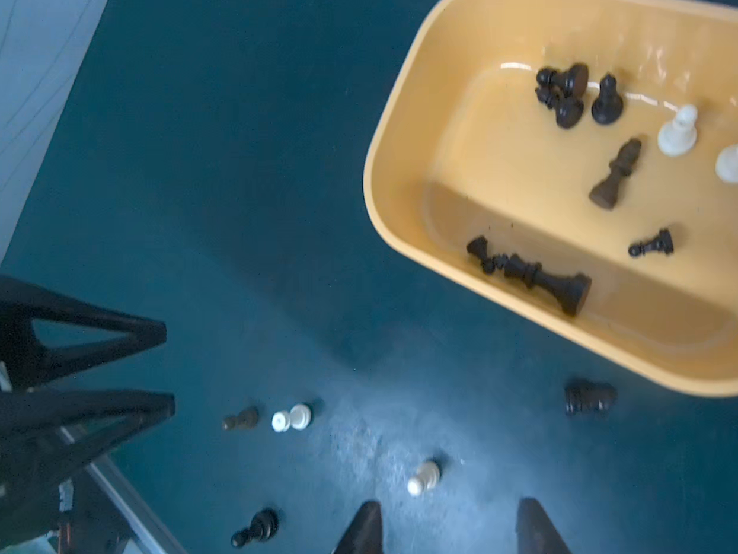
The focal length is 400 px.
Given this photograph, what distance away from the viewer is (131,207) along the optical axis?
479 mm

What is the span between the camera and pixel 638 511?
0.210 meters

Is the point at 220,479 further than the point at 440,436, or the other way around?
the point at 220,479

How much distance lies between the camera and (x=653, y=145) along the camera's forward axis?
0.775 feet

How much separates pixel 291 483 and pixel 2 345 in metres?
0.204

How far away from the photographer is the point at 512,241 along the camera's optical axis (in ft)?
0.883

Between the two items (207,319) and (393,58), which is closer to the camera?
(393,58)

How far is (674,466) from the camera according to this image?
20.5 cm

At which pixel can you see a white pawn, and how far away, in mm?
[424, 477], 265 mm

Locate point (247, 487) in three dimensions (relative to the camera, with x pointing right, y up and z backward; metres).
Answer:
(-0.100, -0.168, -0.352)

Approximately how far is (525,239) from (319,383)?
0.194m

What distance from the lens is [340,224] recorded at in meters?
0.346

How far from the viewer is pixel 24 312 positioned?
8.35 inches

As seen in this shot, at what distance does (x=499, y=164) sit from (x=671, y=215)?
11.8cm

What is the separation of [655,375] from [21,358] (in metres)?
0.294

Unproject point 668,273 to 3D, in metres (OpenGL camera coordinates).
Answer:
(0.185, 0.003, -0.220)

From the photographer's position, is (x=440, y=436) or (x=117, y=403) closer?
(x=117, y=403)

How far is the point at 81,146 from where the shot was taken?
53.8 centimetres
